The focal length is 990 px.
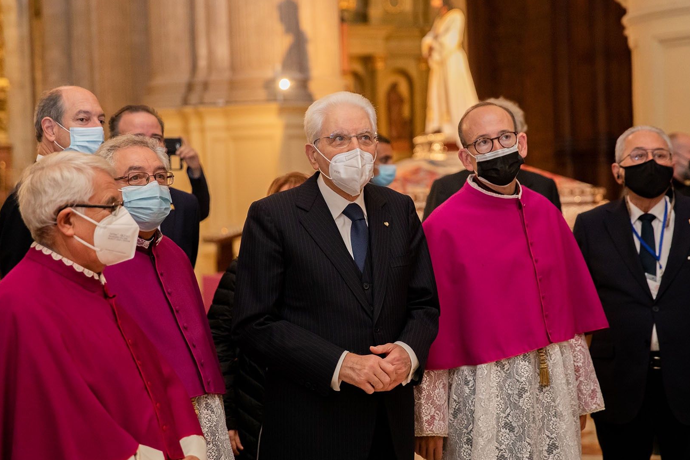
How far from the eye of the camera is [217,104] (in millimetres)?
10159

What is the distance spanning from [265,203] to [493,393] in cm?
98

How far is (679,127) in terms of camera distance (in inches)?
248

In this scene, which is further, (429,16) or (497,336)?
(429,16)

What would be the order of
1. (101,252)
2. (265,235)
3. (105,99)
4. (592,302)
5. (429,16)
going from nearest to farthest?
1. (101,252)
2. (265,235)
3. (592,302)
4. (105,99)
5. (429,16)

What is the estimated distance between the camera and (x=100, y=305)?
252 cm

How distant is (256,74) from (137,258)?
24.1ft

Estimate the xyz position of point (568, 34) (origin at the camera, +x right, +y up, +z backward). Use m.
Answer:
(3.01, 2.64, -13.22)

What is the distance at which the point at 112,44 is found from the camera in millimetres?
12553

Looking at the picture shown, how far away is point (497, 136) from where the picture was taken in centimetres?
332

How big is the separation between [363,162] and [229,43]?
25.3ft

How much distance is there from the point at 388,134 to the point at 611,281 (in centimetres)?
1468

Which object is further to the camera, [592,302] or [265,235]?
[592,302]

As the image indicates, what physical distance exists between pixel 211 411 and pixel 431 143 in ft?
24.4

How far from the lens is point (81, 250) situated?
2.49 m

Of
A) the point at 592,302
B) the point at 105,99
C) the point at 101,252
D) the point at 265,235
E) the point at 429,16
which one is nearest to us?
the point at 101,252

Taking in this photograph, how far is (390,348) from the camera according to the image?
2.86 meters

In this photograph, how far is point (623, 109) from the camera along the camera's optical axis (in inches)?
494

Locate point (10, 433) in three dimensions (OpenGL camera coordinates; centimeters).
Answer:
(-78, -47, -232)

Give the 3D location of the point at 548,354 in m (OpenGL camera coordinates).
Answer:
(0.69, -0.42, -3.34)

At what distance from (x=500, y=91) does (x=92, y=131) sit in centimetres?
1204

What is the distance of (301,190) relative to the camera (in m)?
3.07

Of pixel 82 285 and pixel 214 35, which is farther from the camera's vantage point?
pixel 214 35
